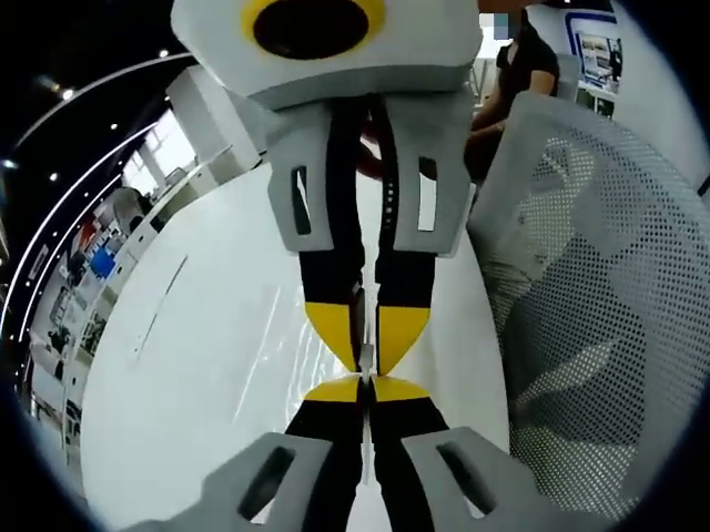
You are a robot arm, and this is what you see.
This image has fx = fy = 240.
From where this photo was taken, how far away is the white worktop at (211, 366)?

0.227 meters

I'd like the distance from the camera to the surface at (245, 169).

3.627 meters

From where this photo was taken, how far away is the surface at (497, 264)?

0.201 meters

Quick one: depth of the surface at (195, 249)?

0.462 meters

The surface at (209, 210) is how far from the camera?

0.642 meters

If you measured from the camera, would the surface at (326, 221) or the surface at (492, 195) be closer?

The surface at (326, 221)

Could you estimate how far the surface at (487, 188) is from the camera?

0.214 meters

